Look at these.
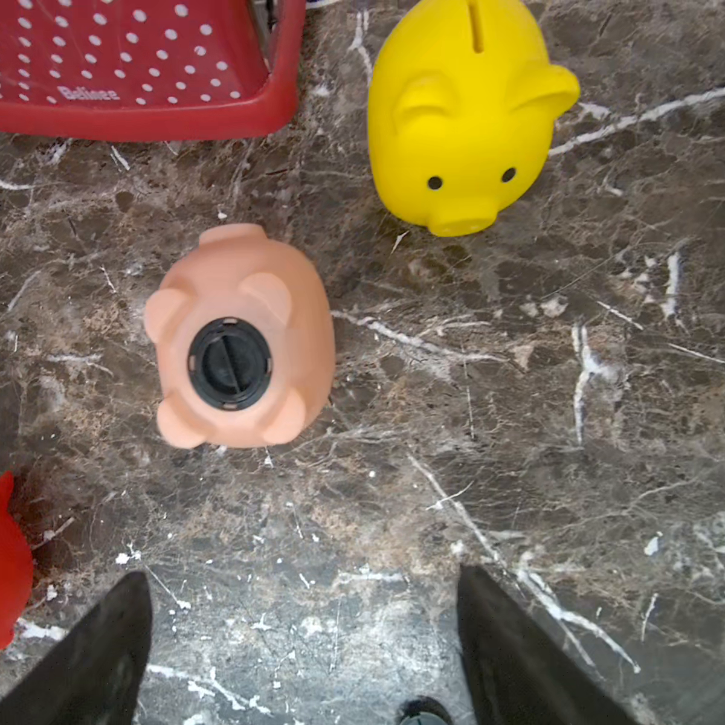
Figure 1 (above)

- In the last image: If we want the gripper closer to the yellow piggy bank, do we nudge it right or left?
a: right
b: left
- a
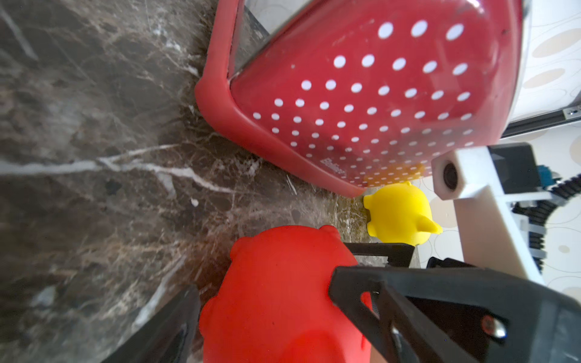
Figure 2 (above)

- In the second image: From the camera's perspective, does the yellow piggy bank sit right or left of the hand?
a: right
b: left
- a
